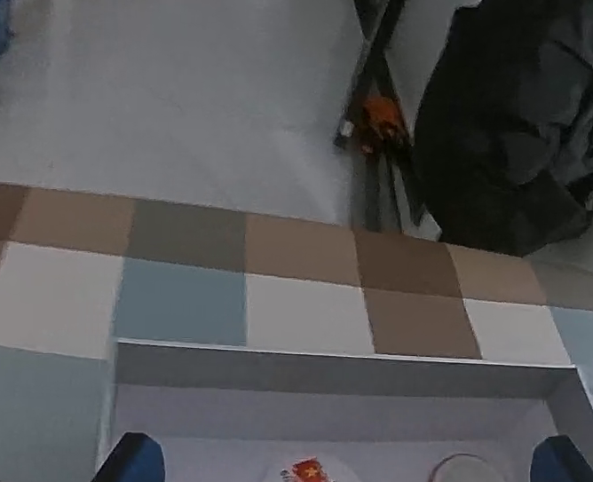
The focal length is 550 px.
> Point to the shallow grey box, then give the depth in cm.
(345, 378), 18.7 cm
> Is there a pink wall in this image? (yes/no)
no
